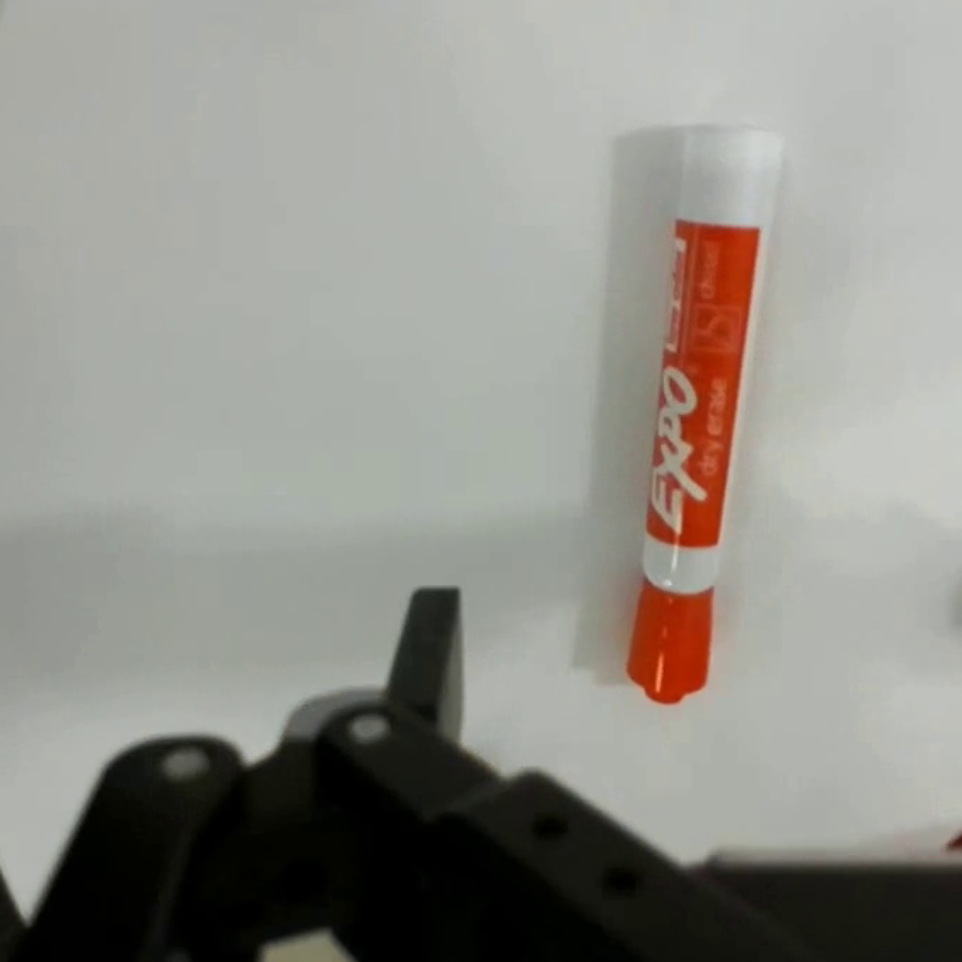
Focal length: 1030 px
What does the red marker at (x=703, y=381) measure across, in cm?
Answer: 1.6
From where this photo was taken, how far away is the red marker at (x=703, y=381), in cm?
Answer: 19.5
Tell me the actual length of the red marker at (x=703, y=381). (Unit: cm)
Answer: 11.8
